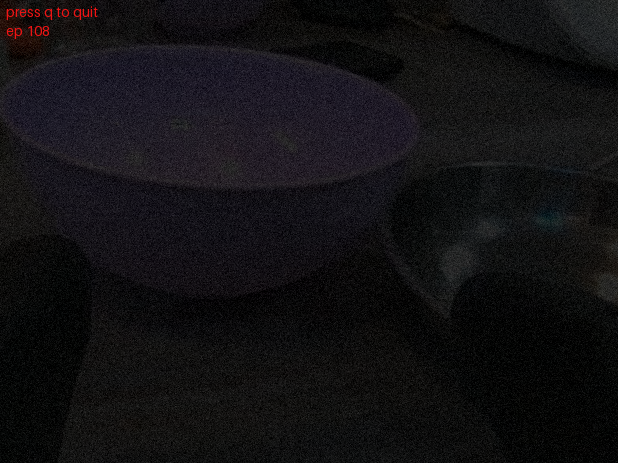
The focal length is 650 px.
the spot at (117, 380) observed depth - 18.3 cm
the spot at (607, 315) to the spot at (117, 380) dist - 14.1 cm
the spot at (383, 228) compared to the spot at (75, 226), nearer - the spot at (75, 226)
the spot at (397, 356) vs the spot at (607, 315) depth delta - 12.9 cm
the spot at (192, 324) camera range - 21.0 cm
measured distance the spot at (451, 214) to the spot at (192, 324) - 11.5 cm
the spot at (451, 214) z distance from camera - 26.4 cm
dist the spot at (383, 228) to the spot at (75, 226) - 10.3 cm
